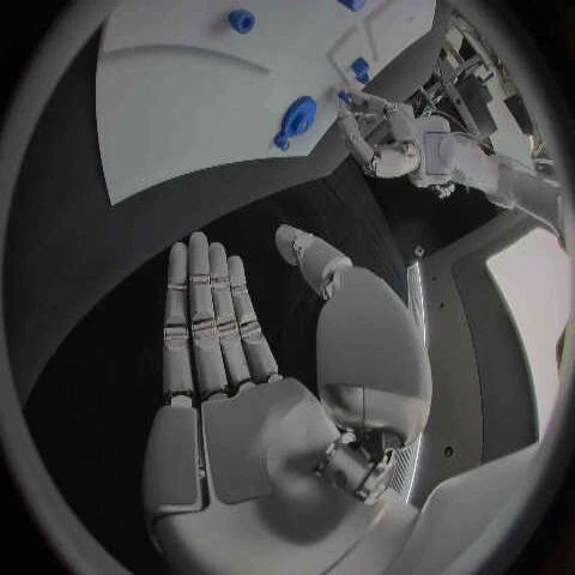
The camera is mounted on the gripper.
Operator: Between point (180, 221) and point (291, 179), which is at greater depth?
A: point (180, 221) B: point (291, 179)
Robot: B
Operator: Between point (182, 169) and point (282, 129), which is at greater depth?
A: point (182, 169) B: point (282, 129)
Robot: B
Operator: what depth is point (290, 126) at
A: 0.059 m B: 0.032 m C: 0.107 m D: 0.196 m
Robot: D
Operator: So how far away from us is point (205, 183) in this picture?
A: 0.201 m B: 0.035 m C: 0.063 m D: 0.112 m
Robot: A
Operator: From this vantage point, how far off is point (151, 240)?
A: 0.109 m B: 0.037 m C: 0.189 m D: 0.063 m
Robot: C
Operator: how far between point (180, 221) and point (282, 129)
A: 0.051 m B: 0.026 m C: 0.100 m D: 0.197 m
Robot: D
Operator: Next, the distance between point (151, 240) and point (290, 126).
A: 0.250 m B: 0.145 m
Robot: A
